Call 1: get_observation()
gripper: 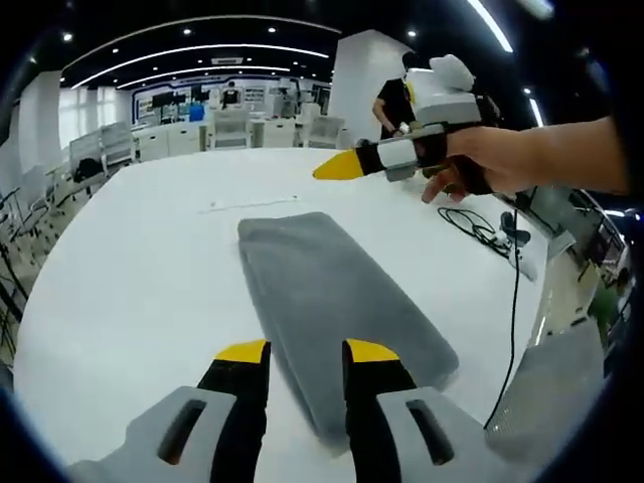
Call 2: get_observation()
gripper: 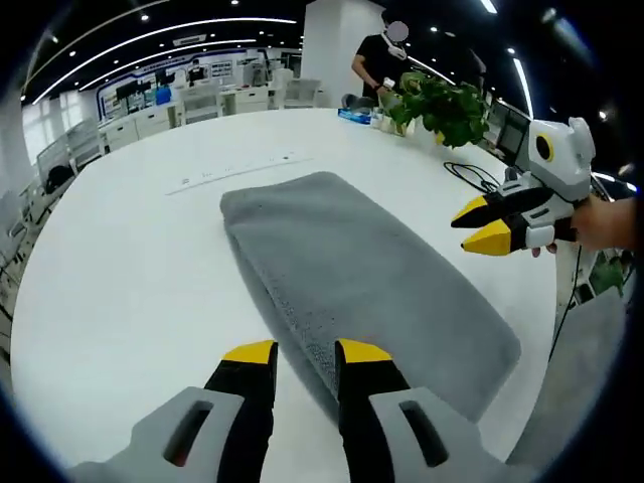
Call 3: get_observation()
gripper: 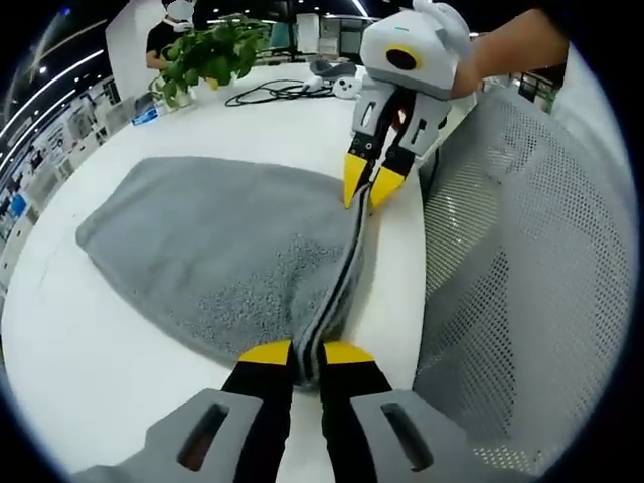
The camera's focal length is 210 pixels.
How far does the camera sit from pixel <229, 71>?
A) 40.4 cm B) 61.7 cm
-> A) 40.4 cm
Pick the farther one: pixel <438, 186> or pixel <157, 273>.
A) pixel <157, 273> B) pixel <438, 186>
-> B) pixel <438, 186>
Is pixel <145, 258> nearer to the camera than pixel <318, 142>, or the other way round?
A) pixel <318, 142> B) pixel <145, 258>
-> B) pixel <145, 258>
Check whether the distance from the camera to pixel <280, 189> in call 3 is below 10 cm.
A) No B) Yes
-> A) No
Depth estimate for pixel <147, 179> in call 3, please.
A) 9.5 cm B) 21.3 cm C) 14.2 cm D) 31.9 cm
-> B) 21.3 cm
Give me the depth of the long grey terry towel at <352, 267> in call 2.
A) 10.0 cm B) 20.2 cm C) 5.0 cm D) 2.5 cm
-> B) 20.2 cm
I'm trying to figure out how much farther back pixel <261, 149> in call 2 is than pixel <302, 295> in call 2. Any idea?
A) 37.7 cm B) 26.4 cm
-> B) 26.4 cm
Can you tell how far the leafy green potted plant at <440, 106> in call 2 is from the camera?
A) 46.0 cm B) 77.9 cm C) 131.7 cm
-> A) 46.0 cm
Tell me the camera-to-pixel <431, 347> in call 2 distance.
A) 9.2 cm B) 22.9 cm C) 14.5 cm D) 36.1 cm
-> C) 14.5 cm
